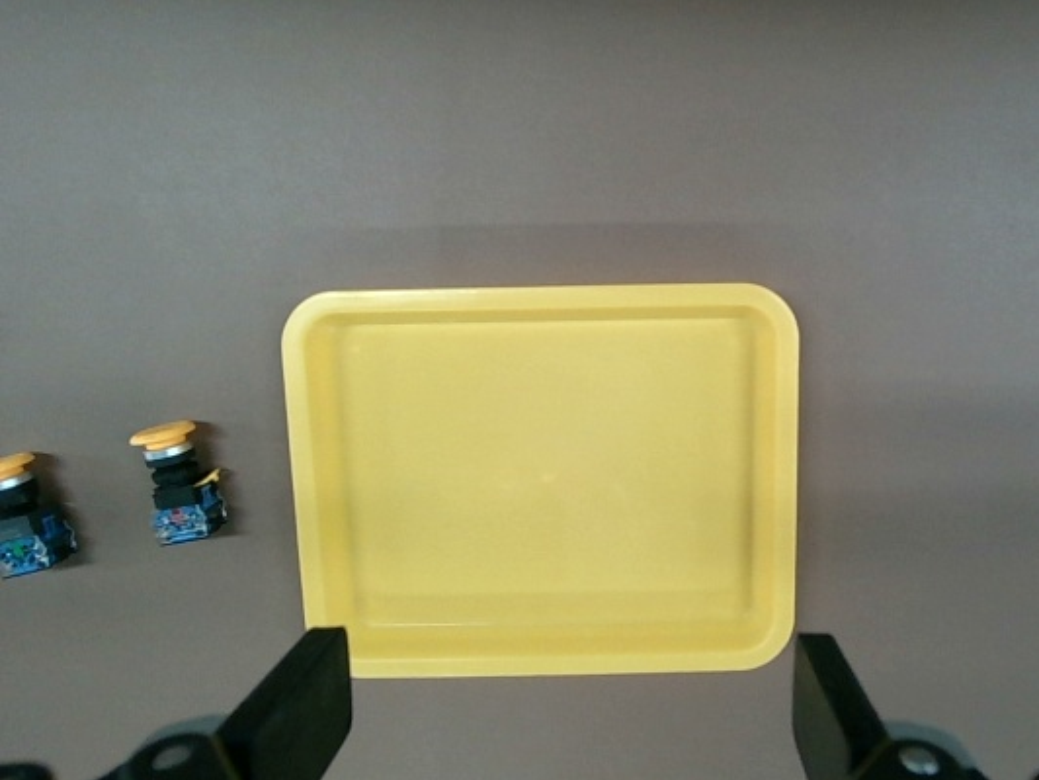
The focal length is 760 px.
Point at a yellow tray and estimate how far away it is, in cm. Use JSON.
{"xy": [543, 476], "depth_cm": 52.7}
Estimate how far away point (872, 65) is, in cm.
49.1
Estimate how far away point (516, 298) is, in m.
0.487
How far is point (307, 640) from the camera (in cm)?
13.9
